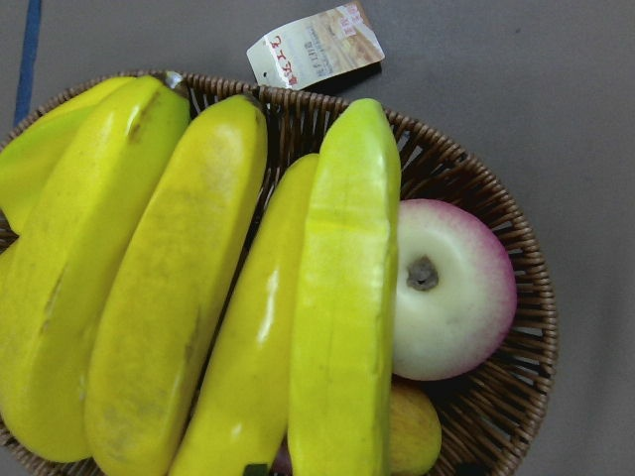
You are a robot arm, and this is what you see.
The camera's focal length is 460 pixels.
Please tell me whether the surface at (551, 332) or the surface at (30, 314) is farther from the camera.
The surface at (551, 332) is farther.
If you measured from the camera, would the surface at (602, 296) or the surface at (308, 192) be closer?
the surface at (308, 192)
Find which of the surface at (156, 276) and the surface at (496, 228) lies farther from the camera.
I'd go with the surface at (496, 228).
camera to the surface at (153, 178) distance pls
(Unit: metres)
It's about 0.17 metres away.
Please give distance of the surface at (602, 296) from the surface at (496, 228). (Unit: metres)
The distance is about 0.08 metres.
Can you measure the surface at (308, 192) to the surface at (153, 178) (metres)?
The distance is about 0.06 metres.
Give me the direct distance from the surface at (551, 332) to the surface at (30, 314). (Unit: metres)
They're about 0.22 metres apart.
